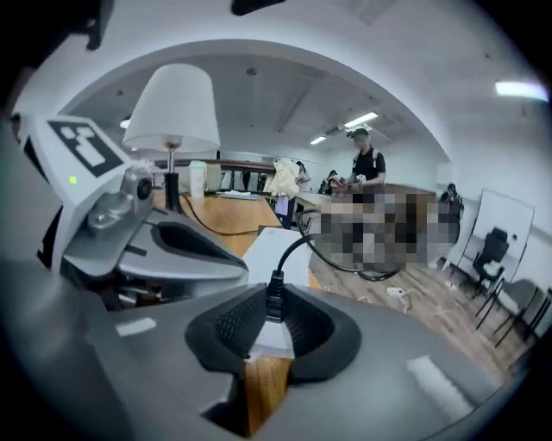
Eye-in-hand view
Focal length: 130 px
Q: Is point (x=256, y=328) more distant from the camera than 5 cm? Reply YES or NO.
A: YES
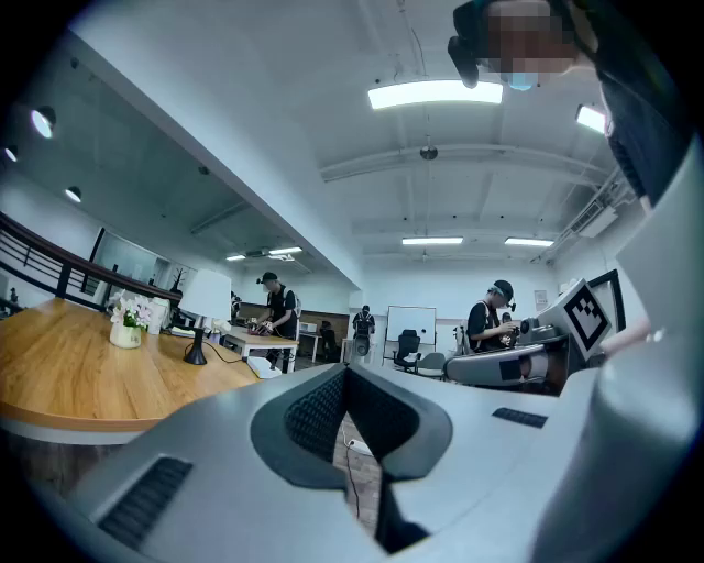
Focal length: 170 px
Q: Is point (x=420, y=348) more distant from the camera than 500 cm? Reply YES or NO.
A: NO
